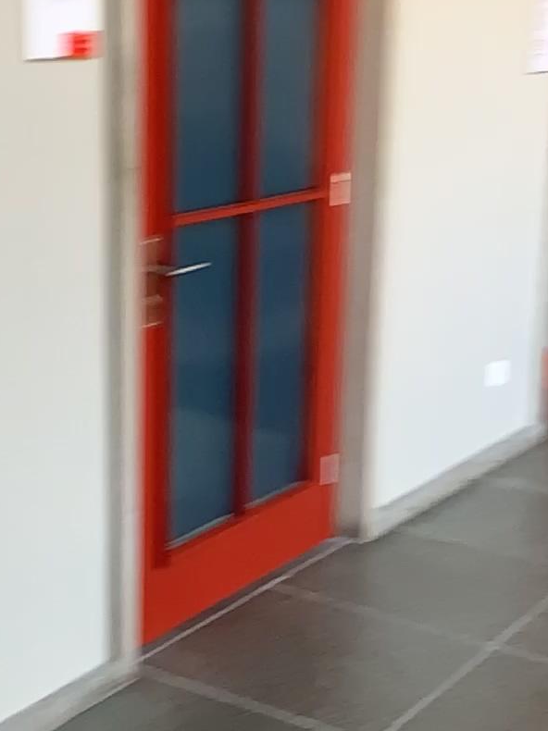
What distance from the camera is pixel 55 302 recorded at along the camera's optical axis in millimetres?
3197

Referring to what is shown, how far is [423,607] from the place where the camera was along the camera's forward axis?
4.12m

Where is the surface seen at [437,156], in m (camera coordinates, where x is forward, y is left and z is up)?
(4.61, -0.50, 0.65)

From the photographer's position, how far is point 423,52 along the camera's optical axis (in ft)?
14.6

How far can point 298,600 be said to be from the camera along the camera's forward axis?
411 centimetres

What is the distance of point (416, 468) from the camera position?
4.87 m

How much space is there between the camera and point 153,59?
3393 millimetres

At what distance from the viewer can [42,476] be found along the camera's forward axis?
3.23m

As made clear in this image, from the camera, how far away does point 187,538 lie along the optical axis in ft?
12.9

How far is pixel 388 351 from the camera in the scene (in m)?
4.61

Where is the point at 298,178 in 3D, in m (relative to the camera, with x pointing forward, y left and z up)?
(4.39, -0.07, 0.56)
